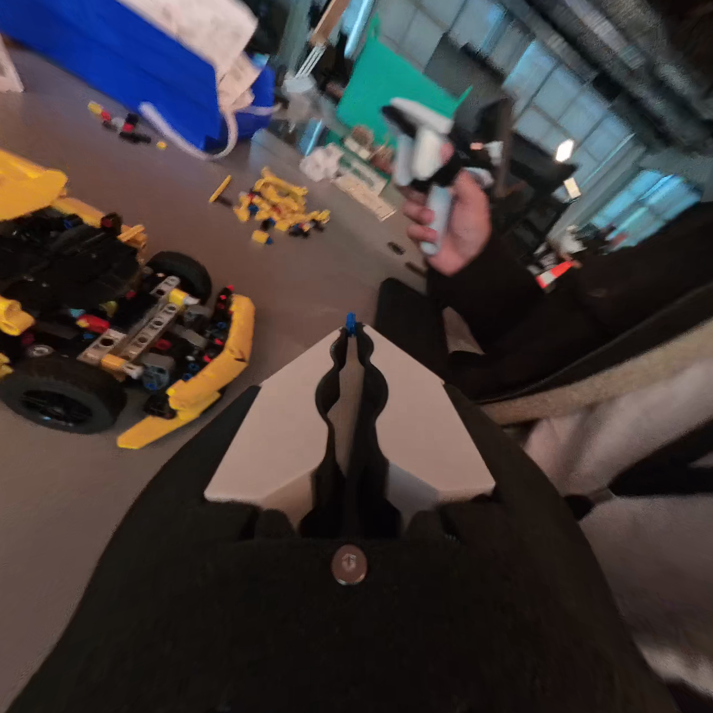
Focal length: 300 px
I want to know how far the spot at (274, 387) is from the camera. I need it in m.

0.094 meters

How far is the spot at (360, 54) from where the picture was taken? I need it in m.

1.047 meters

How far off is the spot at (255, 323) from whoever took this picture? I need it in m.

0.257 meters

Relative to the camera, is the spot at (625, 28) nearer than the spot at (293, 220)? Yes or no?

no

Does the camera see the spot at (483, 332) from a shorter distance than the spot at (526, 18)? Yes or no?

yes

